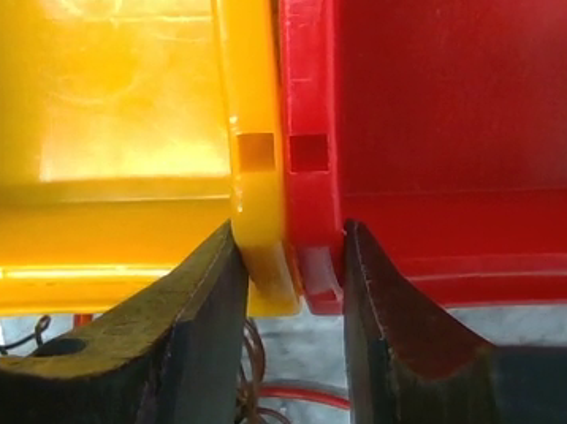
[request] fingertips to the yellow bin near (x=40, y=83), forward component along the gripper's axis only?
[reply] Roughly 57 millimeters.
[request] Estimate how far the yellow bin sits to the left or right of the gripper tips.
[reply] 80 millimeters left.
